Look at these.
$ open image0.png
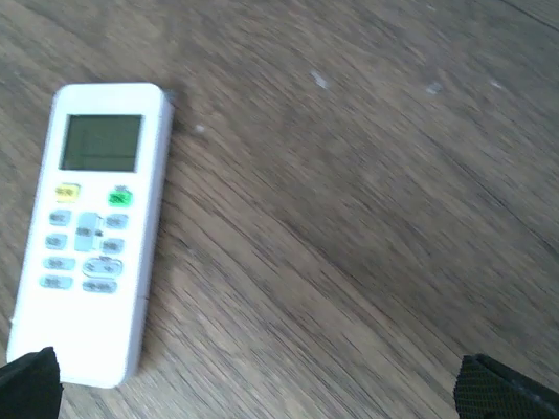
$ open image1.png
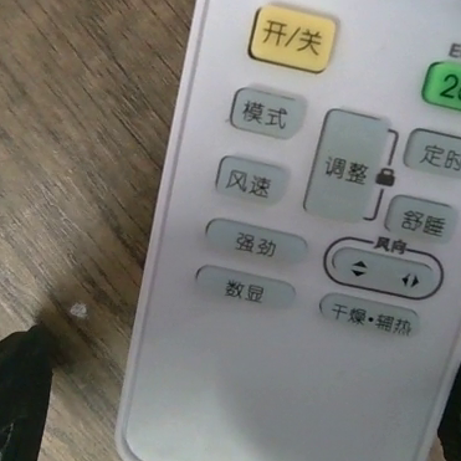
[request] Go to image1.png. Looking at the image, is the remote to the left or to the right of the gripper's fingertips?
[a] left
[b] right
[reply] [b] right
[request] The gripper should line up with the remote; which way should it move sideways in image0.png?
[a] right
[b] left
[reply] [b] left
